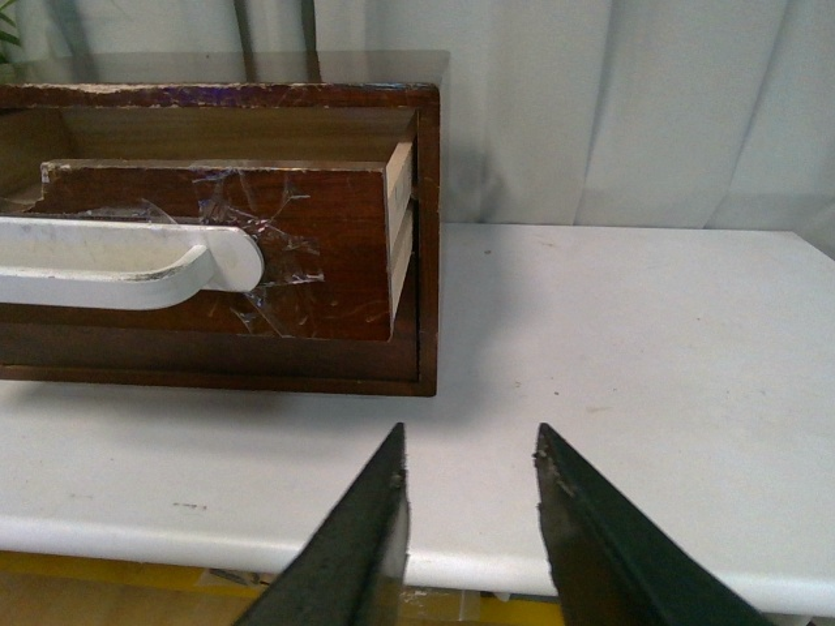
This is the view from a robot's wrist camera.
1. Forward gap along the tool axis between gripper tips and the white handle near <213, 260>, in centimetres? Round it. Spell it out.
twelve centimetres
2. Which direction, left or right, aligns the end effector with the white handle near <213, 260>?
left
